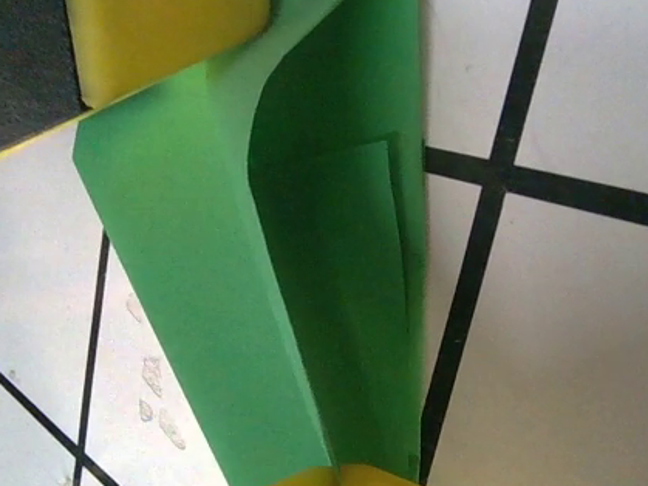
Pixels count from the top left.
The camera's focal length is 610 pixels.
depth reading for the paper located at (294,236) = 11cm
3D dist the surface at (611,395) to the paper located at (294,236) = 5cm
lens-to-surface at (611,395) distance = 8cm
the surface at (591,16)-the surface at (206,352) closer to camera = the surface at (591,16)
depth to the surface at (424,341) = 10cm
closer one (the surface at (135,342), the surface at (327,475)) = the surface at (327,475)
